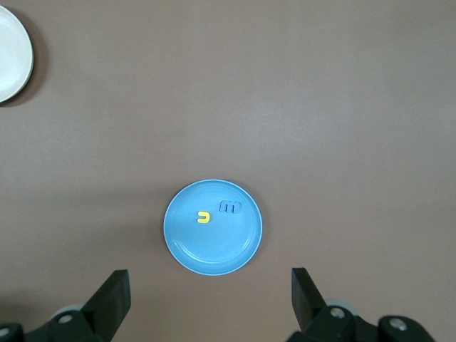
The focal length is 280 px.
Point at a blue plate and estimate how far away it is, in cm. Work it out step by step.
Location: (212, 226)
Edges: (164, 227), (261, 227)
Span in pixels = 261 - 164 = 97 px
Real span ≈ 19.7 cm
Depth = focal length × real span / span in pixels = 280 × 19.7 / 97 = 56.9 cm
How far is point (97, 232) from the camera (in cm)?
57.7
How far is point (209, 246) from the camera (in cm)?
57.4
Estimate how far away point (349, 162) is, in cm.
56.9
